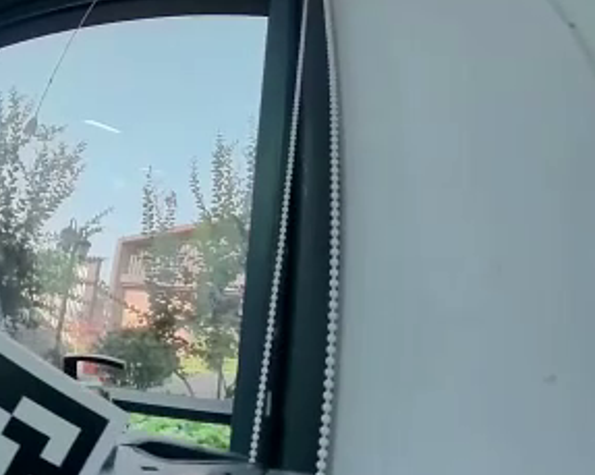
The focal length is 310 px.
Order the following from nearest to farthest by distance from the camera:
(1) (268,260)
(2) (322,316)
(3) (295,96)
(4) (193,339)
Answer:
(2) (322,316) < (1) (268,260) < (3) (295,96) < (4) (193,339)

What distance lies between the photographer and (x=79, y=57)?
541 mm

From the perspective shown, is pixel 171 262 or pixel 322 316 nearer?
pixel 322 316

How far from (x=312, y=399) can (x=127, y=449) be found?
0.475 ft

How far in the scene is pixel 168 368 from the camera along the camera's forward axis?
1.522ft

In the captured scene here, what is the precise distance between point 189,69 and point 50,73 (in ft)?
1.01

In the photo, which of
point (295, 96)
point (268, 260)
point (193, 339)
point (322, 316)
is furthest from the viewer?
point (193, 339)

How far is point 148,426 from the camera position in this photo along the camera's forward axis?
0.43 metres

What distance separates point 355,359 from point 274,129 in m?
0.27

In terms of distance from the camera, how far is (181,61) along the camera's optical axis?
55.8 centimetres

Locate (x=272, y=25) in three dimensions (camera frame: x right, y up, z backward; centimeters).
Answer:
(-2.8, 31.8, -44.7)

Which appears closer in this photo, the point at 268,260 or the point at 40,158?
the point at 268,260

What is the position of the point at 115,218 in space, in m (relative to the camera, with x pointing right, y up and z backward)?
(-0.313, 0.045, -0.496)

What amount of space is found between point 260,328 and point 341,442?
0.12 metres

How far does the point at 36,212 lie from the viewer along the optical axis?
479mm

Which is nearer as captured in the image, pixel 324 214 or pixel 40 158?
pixel 324 214

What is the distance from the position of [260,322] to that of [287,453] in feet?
0.39

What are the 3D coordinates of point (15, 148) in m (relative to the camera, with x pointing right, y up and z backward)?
(-0.550, 0.216, -0.493)

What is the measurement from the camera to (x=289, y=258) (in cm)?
31.0

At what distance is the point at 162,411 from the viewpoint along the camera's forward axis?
0.44 meters

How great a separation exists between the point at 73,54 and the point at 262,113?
50.8 centimetres

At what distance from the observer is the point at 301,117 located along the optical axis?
354 mm

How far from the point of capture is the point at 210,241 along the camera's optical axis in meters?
0.51
